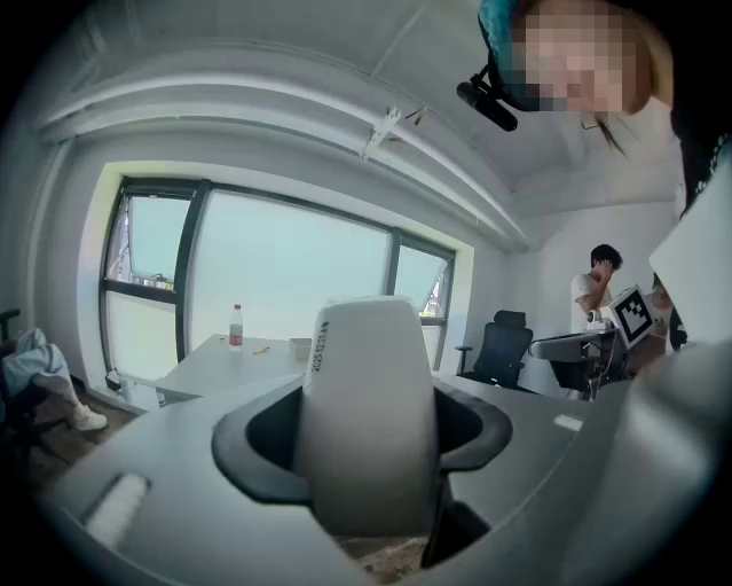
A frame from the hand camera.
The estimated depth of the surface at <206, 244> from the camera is 1.0m.
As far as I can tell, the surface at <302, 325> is 1.4m from the camera.
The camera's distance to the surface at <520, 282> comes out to 2.0m.
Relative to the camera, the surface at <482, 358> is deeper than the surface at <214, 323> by 0.5m.
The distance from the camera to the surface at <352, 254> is 1.5m.
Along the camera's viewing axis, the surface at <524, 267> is 1.9m out.
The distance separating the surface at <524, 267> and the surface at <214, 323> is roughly 3.6m.
